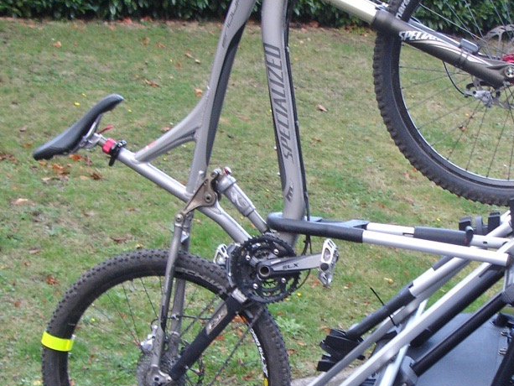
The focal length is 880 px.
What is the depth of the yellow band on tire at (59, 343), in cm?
326.6
